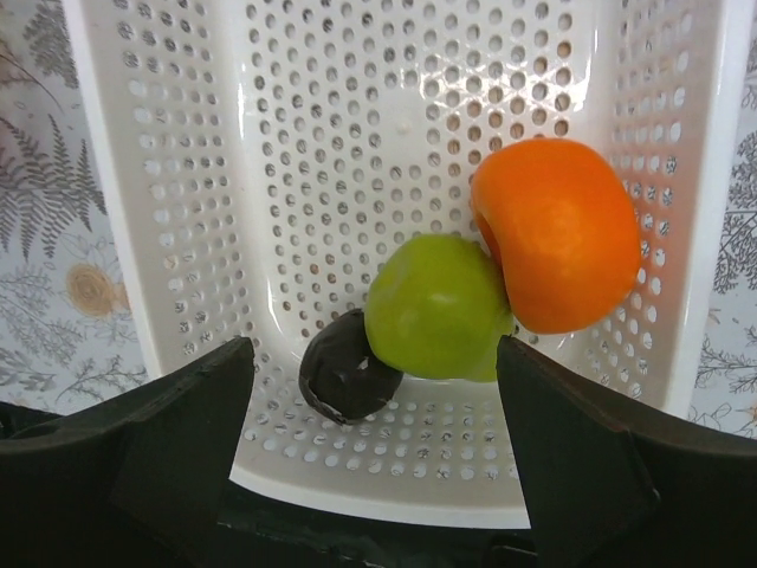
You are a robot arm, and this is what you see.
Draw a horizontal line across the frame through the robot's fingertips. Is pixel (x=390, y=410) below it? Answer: Yes.
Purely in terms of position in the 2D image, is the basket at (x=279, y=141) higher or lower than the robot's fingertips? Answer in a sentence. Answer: The basket at (x=279, y=141) is higher in the 2D image.
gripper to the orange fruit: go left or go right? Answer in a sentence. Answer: I'm going with right.
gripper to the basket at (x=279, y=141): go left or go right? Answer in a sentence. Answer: I'm going with left.
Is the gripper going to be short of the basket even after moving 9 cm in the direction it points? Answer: Yes
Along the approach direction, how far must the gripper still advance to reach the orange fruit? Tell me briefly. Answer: 5.6 cm.
